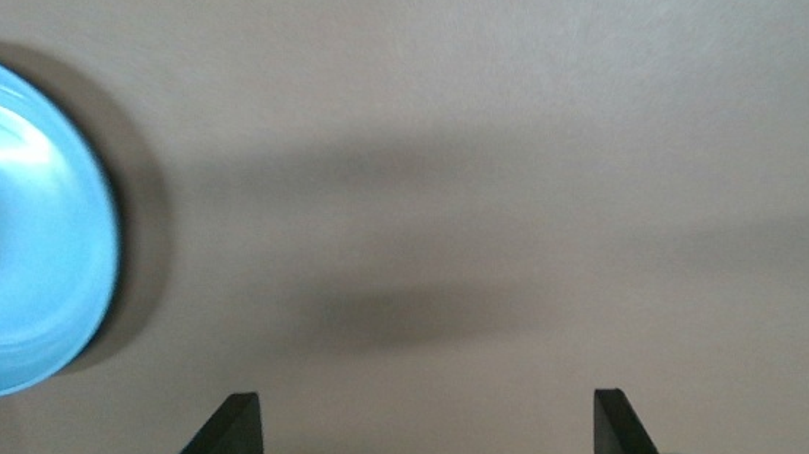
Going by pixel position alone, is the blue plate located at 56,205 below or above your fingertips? The blue plate located at 56,205 appears above the fingertips in the photo.
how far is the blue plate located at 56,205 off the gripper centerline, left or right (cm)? Approximately 21 centimetres to the left.
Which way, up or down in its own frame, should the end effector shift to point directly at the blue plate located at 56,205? Shift up.
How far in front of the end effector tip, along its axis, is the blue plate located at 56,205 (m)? Still 0.15 metres.
